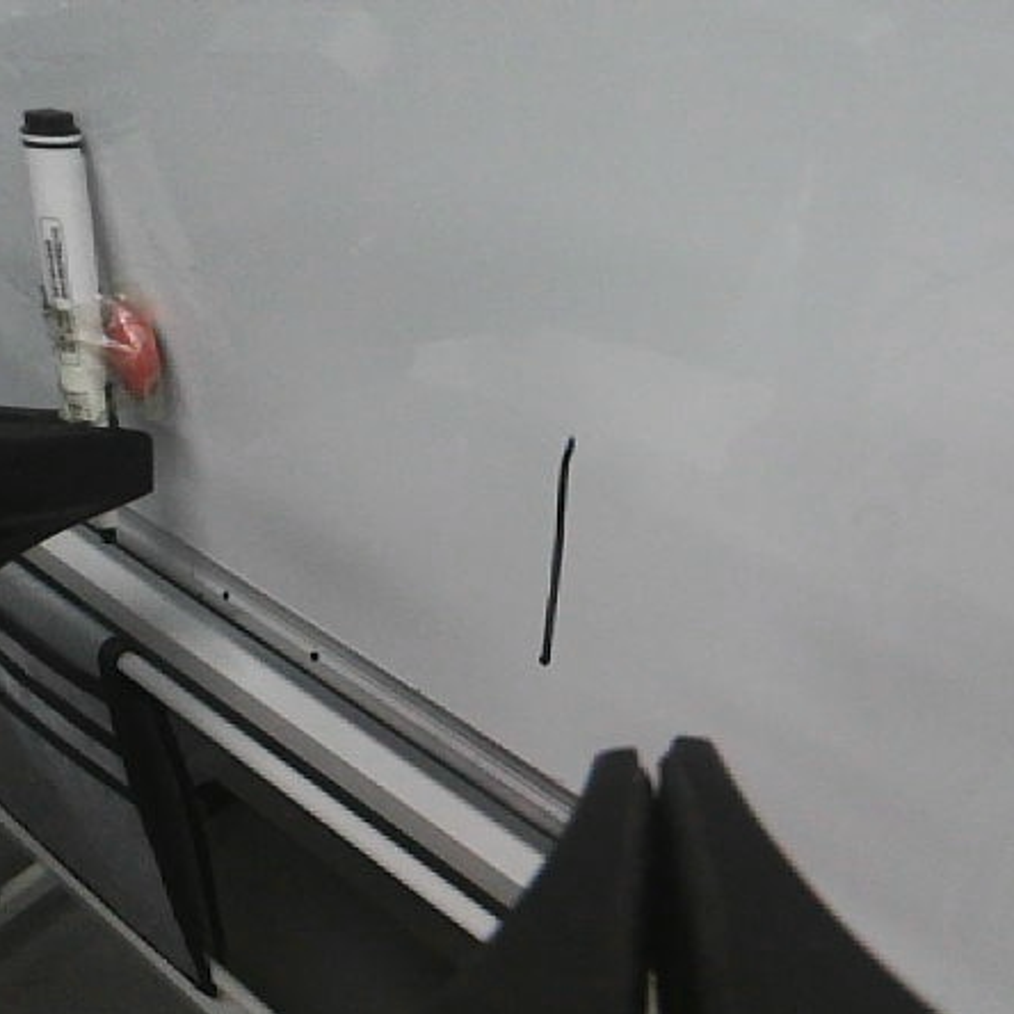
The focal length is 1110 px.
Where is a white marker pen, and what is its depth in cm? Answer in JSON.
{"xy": [49, 131], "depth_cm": 32.7}
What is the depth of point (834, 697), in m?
0.257
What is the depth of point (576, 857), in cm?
8.8
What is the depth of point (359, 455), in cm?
31.9
